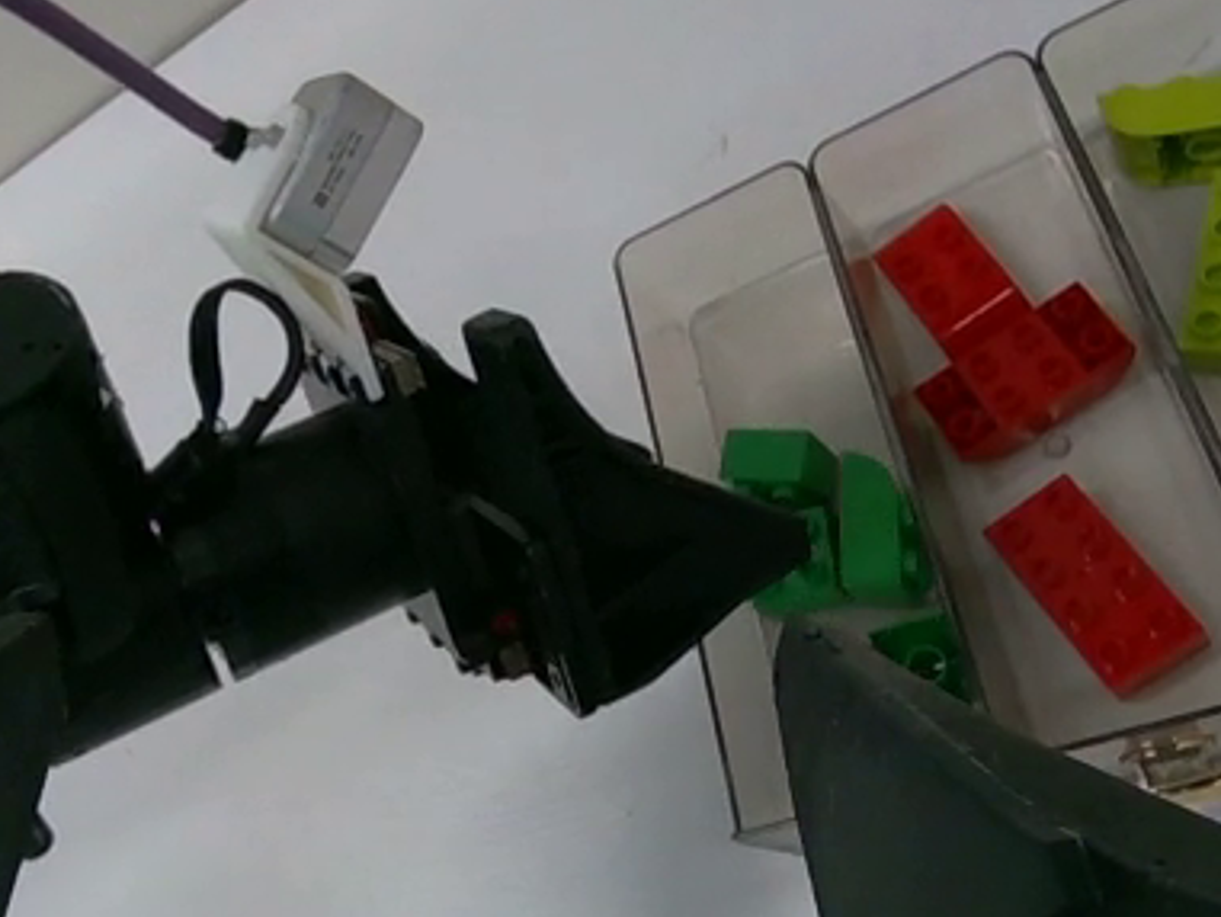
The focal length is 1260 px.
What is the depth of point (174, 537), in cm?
30.2
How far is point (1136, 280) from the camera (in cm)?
37.9
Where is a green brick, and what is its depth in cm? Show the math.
Position in the image: (886, 565)
Edge pixels: (884, 466), (884, 604)
Span in pixels = 604 - 466 = 138 px
Real span ~ 4.7 cm
Distance = focal length * real span / span in pixels = 1260 * 4.7 / 138 = 42.9 cm
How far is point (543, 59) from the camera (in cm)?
62.6
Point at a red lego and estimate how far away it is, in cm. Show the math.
Position in the image: (1120, 614)
Edge pixels: (1030, 501), (1164, 669)
Span in pixels = sqrt((1164 - 1030)**2 + (669 - 501)**2) = 215 px
Real span ~ 6.4 cm
Distance = focal length * real span / span in pixels = 1260 * 6.4 / 215 = 37.5 cm
